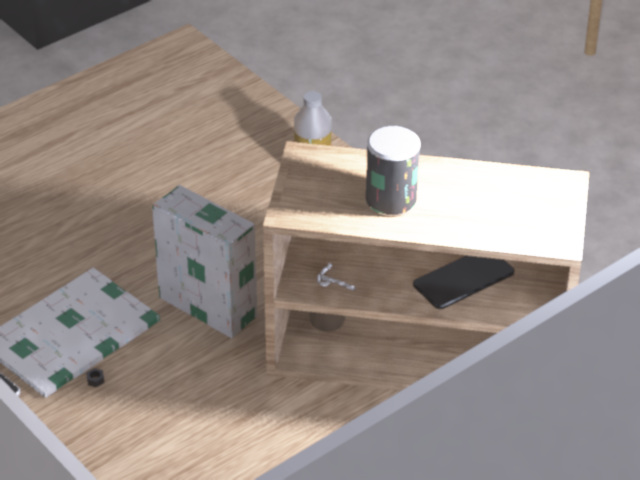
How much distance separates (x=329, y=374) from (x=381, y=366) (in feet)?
0.265

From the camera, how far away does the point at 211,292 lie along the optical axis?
286.3 cm

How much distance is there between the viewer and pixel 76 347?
9.400 feet

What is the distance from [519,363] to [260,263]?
2.831ft

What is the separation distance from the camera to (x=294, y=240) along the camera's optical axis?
2.832m

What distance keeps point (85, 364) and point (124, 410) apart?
10.8 centimetres

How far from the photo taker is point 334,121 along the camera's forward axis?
14.138ft

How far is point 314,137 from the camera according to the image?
10.214 ft

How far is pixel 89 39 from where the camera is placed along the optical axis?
4.550m

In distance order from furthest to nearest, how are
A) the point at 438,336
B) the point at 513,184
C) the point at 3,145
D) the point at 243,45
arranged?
the point at 243,45 > the point at 3,145 > the point at 438,336 > the point at 513,184

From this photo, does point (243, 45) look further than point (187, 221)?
Yes

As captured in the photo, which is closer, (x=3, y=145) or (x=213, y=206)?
(x=213, y=206)

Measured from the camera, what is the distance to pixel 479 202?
2.678m

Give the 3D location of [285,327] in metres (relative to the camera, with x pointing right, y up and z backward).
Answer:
(-0.053, -0.135, -2.889)

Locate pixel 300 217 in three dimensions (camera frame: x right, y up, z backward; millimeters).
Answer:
(-28, 32, -2652)

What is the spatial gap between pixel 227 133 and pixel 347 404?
68.4 cm

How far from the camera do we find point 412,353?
112.36 inches
